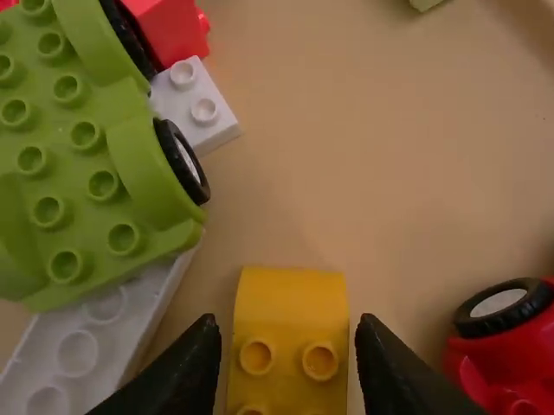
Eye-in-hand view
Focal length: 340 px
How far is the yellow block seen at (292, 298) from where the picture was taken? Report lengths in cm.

9

